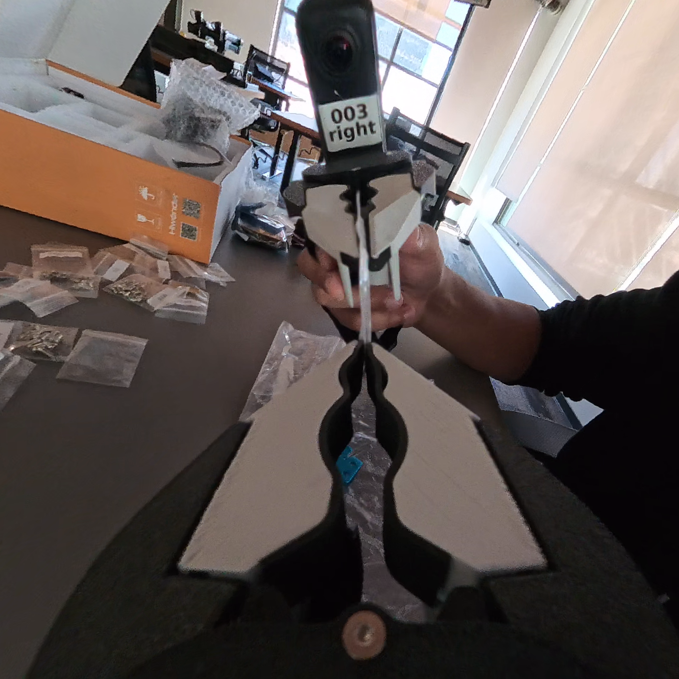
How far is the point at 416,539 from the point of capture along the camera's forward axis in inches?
2.51

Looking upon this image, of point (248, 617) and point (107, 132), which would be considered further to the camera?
point (107, 132)

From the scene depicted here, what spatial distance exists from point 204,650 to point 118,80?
79.8cm

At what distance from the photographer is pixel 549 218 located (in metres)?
3.481

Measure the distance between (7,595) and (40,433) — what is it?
0.288ft

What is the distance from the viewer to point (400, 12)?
213.90 inches

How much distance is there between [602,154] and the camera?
2.973m

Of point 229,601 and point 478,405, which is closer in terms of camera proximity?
point 229,601

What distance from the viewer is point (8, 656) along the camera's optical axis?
0.459ft

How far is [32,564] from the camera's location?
16.7 cm

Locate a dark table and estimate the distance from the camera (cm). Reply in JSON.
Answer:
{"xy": [82, 471], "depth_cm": 21.0}

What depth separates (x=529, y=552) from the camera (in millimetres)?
59

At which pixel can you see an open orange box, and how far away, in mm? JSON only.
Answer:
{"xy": [57, 169], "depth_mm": 407}

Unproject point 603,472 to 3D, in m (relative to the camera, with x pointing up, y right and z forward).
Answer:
(-0.127, 0.248, 0.330)

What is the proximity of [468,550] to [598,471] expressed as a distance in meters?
0.368

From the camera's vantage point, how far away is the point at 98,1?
60.8 cm

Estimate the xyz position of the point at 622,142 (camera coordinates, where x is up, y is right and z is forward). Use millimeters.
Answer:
(1349, 2023, 2772)

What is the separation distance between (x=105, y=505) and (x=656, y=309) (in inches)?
17.86
